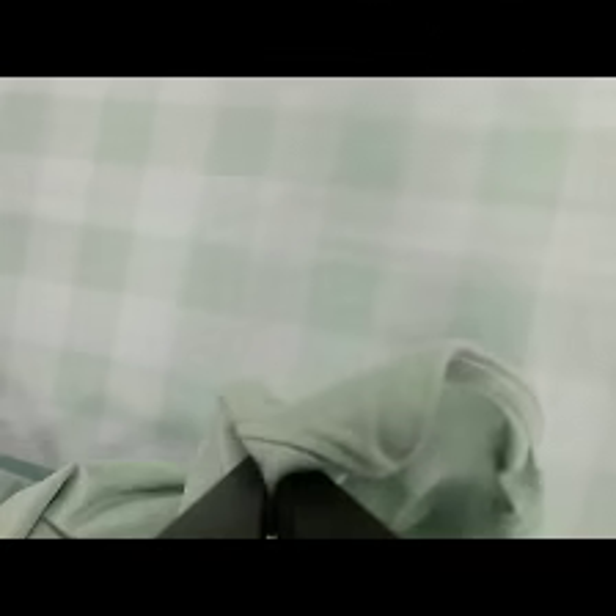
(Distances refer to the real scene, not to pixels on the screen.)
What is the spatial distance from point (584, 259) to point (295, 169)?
164 millimetres

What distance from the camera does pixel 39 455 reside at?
43.0 centimetres

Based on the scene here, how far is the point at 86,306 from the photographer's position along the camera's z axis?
1.382 ft

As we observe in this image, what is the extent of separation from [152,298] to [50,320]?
0.080 m

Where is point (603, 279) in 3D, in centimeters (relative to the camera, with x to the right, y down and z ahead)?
(16.8, -3.2, 31.7)

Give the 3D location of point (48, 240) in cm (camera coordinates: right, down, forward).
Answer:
(-15.1, -7.0, 43.3)

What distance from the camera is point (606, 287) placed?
0.316 m

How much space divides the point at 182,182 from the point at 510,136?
7.57 inches

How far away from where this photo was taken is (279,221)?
1.232 feet

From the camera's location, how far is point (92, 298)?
0.420 m

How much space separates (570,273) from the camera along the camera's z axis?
0.322 metres

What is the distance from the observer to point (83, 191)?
0.423 metres

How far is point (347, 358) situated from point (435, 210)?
95mm

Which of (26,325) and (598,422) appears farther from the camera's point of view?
(26,325)

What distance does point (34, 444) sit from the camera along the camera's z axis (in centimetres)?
43.2

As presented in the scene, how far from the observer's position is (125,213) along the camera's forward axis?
411 millimetres

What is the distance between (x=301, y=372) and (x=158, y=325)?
99 mm

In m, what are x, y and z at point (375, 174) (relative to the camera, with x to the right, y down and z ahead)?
(0.061, -0.095, 0.356)

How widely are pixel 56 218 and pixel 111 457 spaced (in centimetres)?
16.7
